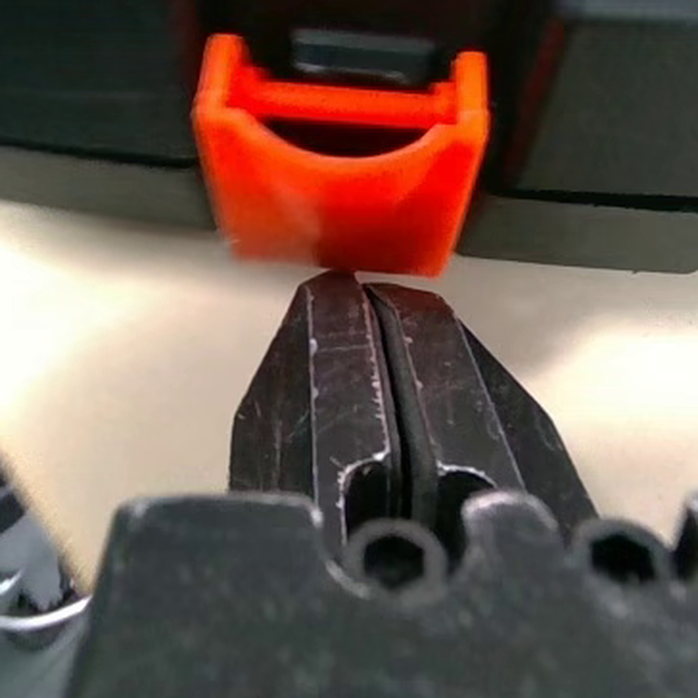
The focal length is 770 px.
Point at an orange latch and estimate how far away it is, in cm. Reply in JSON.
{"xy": [342, 177], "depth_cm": 7.3}
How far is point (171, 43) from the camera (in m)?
0.08
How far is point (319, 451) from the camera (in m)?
0.06
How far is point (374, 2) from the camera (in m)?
0.08
